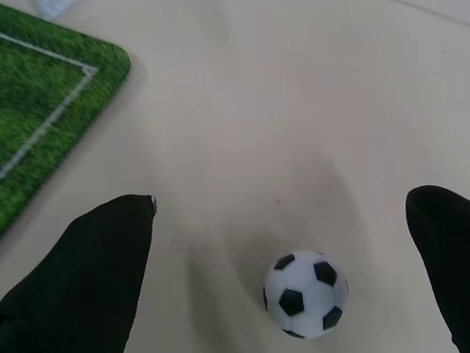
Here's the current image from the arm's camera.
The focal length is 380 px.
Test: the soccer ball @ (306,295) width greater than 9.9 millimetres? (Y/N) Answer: Y
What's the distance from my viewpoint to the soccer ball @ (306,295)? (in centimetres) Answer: 10.1 centimetres
